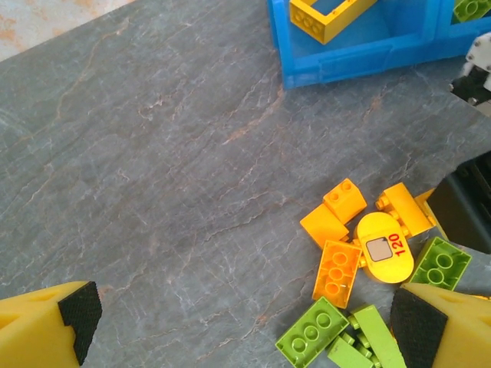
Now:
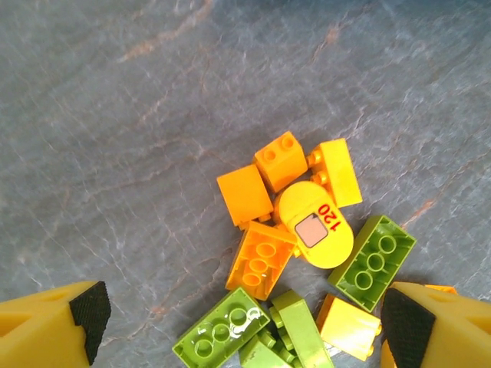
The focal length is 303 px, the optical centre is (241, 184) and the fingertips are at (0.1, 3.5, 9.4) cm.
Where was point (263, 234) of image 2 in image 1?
[336, 244]
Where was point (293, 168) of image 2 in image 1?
[354, 205]
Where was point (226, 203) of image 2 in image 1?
[307, 233]
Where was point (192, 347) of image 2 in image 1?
[289, 345]
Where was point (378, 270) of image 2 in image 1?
[439, 283]
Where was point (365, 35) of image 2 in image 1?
[404, 98]
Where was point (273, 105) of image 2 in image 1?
[335, 160]
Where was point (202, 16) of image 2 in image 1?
[277, 106]
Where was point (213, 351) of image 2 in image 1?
[306, 348]
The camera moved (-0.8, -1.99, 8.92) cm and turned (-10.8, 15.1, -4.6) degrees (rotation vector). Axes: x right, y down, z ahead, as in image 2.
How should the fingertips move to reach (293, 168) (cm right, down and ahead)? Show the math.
In image 1: (354, 205)
Lens distortion: small
Corrected for the turn = (354, 205) rotated by (10.8, -15.1, 4.6) degrees = (270, 153)
Shift in x = 270 - 293 = -23 px
Pixels from centre = 270 - 241 = 29 px
Depth = (focal length * move right - pixels from centre * move ahead) / shift = (303 * (-0.8) - 29 * 8.92) / (-23) = (-242.4 - 258.68) / (-23) = -501.08 / (-23) = 21.8 cm
Right of the camera = (x - centre x) * depth / focal length = (293 - 241) * 21.8 / 303 = 3.7 cm
Down from the camera = (y - centre y) * depth / focal length = (168 - 184) * 21.8 / 303 = -1.2 cm
From the fingertips = (right, down, depth) - fingertips = (3.7, -1.2, 21.8) - (0.1, 3.5, 9.4) = (3.6, -4.7, 12.4) cm
Between the fingers? no
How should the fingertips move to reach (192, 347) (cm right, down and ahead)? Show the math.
In image 1: (289, 345)
Lens distortion: small
Corrected for the turn = (289, 345) rotated by (10.8, -15.1, 4.6) degrees = (198, 277)
Shift in y = 277 - 347 = -70 px
Pixels from centre = 277 - 184 = 93 px
Depth = (focal length * move down - pixels from centre * move ahead) / shift = (303 * (-1.99) - 93 * 8.92) / (-70) = (-602.97 - 829.56) / (-70) = -1432.53 / (-70) = 20.5 cm
Right of the camera ~ -3.4 cm
Down from the camera ~ 11.2 cm
From the fingertips = (right, down, depth) - fingertips = (-3.4, 11.2, 20.5) - (0.1, 3.5, 9.4) = (-3.5, 7.7, 11.1) cm
Between the fingers? no
